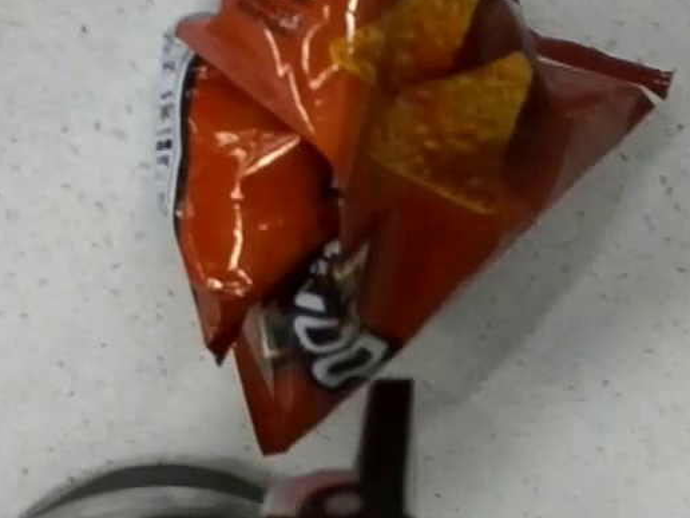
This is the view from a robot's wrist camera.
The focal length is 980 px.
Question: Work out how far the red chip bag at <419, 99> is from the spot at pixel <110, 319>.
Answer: 5.3 in

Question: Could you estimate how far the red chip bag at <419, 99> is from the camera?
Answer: 8.7 in

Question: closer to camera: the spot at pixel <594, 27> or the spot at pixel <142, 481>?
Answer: the spot at pixel <594, 27>

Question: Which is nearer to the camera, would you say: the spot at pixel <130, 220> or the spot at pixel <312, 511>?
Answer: the spot at pixel <312, 511>

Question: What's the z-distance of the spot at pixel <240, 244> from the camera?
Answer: 9.0 in

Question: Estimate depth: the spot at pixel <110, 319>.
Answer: 12.1 in

